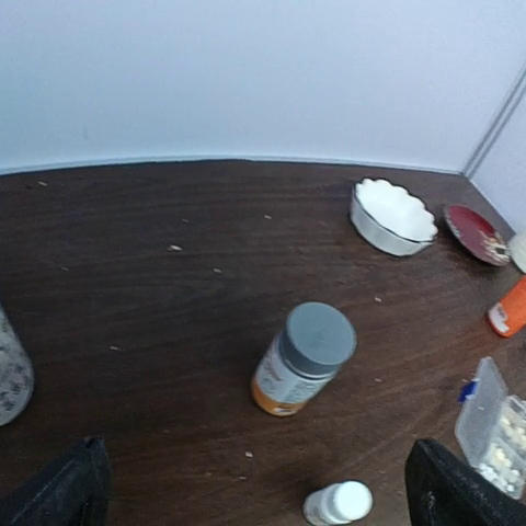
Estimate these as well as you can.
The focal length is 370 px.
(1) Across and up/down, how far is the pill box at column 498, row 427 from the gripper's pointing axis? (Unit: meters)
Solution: You'd move 0.280 meters right and 0.218 meters down.
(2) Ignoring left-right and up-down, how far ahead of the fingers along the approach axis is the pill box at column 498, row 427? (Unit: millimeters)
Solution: 177 millimeters ahead.
